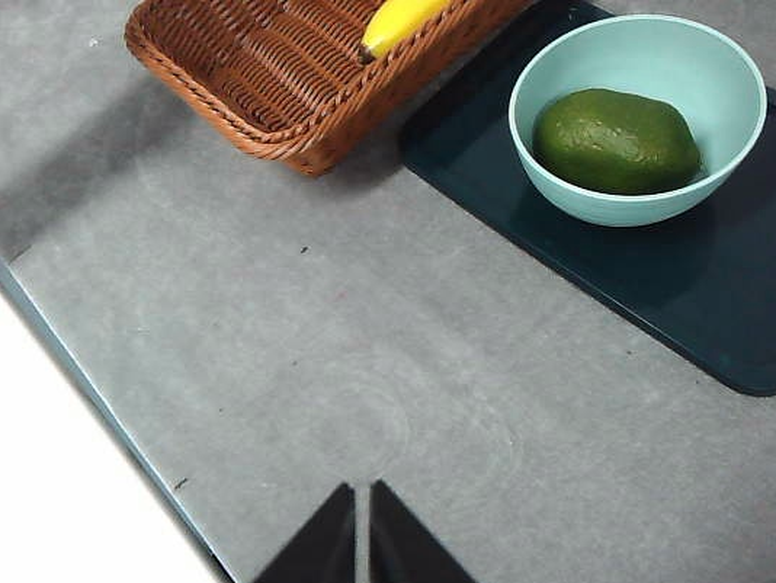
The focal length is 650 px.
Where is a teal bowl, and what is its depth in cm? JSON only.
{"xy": [638, 204], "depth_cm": 31.1}
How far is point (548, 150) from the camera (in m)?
0.35
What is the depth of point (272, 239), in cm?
42.1
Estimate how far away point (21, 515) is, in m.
0.38
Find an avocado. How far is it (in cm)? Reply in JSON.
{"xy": [616, 141], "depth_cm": 33.0}
